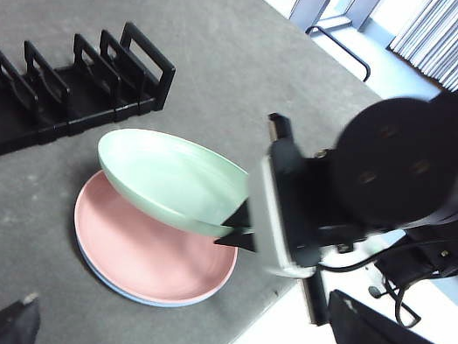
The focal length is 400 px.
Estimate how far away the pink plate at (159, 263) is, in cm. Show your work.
Real size ≈ 18.4 cm
Opposite edges: (75, 209), (216, 290)
Size in the image = √((216 - 75)² + (290 - 209)²) = 163 px
Depth = focal length × real size / size in the image = 400 × 18.4 / 163 = 45.2 cm
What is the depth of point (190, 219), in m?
0.35
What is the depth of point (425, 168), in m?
0.19
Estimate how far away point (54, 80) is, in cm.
52.4
